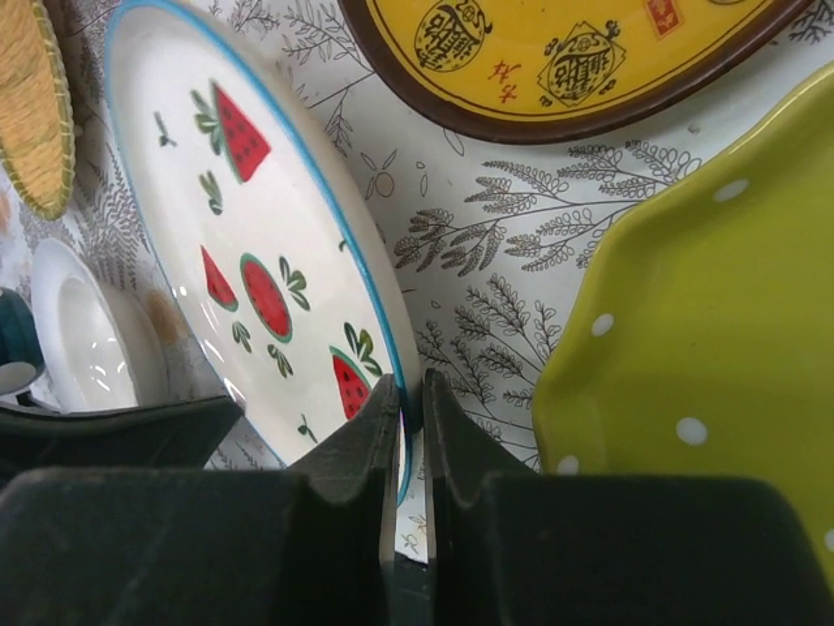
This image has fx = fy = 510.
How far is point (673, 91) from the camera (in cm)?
11.0
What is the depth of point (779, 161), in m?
0.102
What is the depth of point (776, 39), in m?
0.110
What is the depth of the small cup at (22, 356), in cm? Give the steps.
Actual size ~ 9.4 cm
Endpoints: (22, 299), (22, 390)
Size in pixels = 390 - 299 = 91 px
Depth = focal length * actual size / size in pixels = 510 * 9.4 / 91 = 52.7 cm
